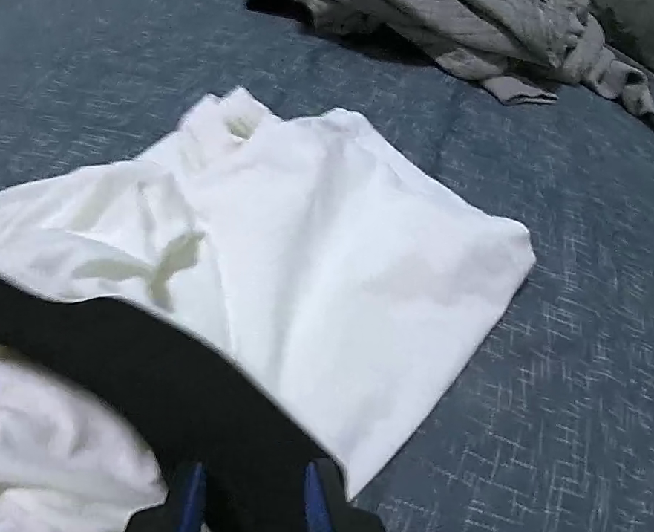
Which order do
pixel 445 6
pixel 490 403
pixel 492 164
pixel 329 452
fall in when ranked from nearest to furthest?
pixel 329 452 → pixel 490 403 → pixel 492 164 → pixel 445 6

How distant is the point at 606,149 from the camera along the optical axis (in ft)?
1.166

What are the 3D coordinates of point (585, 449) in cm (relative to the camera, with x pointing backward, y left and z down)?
(-17.8, -12.6, 7.8)

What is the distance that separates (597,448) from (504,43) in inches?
13.13

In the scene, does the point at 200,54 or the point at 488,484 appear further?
the point at 200,54

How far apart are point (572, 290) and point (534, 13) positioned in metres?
0.288

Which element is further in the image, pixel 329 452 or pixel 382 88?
pixel 382 88

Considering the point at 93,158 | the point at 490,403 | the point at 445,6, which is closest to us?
the point at 490,403

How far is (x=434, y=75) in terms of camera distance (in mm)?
360

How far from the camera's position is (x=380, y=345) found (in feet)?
0.593

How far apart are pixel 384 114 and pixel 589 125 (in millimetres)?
232

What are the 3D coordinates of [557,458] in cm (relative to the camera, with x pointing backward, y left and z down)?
(-17.3, -10.7, 7.9)

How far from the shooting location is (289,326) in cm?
17.7

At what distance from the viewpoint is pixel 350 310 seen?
186mm

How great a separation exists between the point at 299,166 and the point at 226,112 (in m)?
0.059

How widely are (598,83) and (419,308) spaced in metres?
0.456

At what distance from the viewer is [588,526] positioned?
0.511 ft

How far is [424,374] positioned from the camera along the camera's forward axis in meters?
0.179

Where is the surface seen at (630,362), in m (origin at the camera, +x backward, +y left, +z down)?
(-0.211, -0.173, 0.043)

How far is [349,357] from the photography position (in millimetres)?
175

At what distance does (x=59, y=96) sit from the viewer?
0.277 m

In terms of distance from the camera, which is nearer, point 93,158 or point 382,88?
point 93,158
